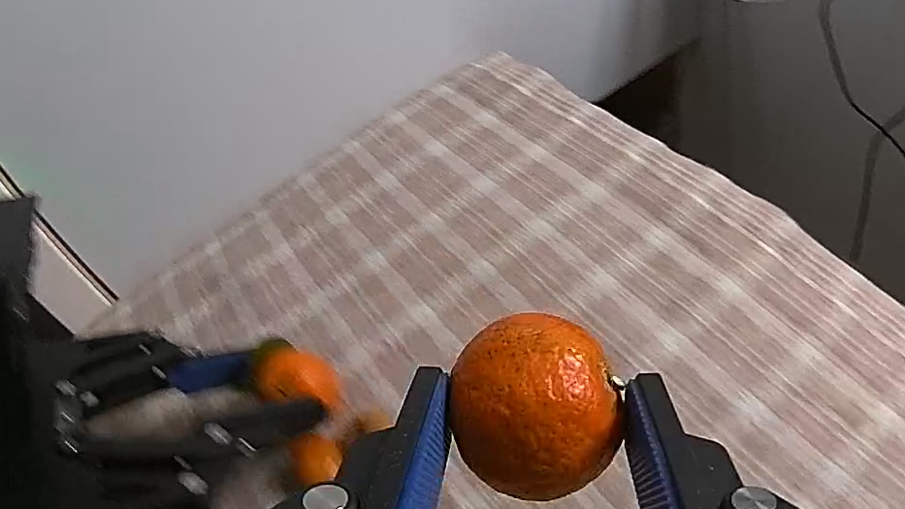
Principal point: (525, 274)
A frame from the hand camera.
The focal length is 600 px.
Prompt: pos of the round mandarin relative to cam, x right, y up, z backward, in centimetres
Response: (0.1, -3.1, -10.6)

